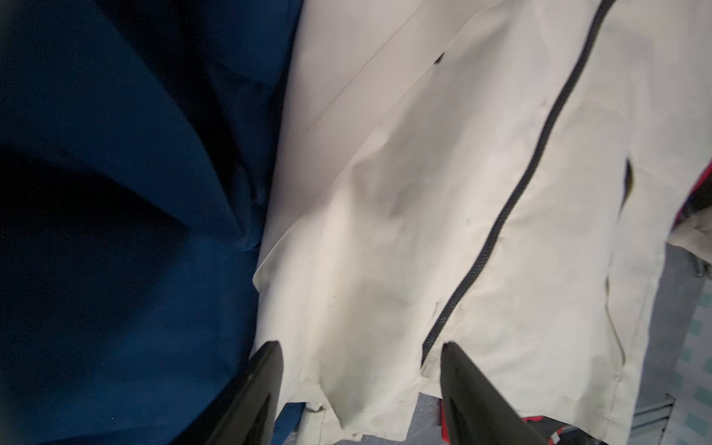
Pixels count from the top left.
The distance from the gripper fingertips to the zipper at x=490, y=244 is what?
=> roughly 152 mm
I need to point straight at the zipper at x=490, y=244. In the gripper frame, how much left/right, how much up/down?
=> right by 106 mm / down by 22 mm
